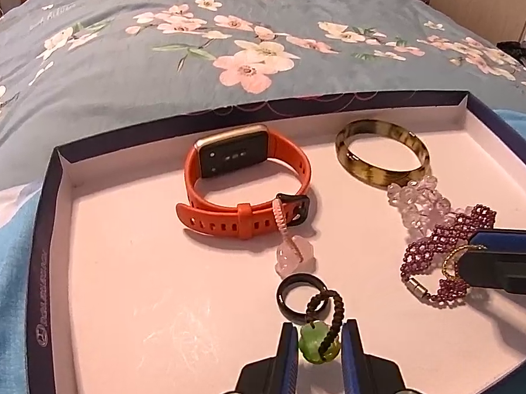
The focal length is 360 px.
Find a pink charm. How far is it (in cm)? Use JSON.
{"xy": [295, 255], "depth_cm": 16.1}
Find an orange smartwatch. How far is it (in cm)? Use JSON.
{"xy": [217, 155], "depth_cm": 18.4}
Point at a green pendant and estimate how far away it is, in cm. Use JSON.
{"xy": [311, 334], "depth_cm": 12.4}
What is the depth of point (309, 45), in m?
0.544
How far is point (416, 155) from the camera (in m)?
0.234
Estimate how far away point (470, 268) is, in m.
0.151
